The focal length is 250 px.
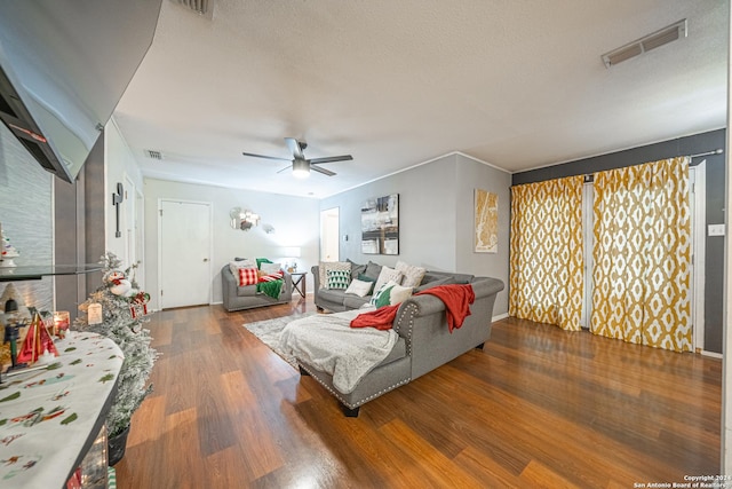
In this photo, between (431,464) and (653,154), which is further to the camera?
(653,154)

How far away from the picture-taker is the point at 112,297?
54.1 inches

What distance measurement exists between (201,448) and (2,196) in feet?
5.21

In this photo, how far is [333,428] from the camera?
1706 mm

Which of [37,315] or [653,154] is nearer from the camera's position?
[37,315]

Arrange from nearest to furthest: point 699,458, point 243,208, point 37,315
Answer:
point 37,315, point 699,458, point 243,208

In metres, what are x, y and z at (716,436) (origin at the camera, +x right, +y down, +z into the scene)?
(2.22, 1.22, 1.61)

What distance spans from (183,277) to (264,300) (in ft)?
5.35

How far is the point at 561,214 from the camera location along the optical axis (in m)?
3.80

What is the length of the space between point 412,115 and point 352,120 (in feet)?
1.94

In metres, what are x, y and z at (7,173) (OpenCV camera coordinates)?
(-1.53, -0.30, 1.08)

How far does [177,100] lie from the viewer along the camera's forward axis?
2189 millimetres

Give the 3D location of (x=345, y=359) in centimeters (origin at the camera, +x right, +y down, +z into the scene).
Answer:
(-14, 79, 176)

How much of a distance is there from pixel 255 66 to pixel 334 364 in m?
2.18

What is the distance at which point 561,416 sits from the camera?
6.00 ft

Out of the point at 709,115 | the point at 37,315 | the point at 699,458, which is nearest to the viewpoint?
the point at 37,315

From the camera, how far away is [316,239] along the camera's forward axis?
21.5 feet

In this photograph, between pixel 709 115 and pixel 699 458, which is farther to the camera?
pixel 709 115

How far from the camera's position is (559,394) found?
2092 millimetres

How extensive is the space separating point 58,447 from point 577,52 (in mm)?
2811

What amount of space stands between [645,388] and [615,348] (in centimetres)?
101

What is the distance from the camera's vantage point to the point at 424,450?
1.52m

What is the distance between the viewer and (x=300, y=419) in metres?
1.79
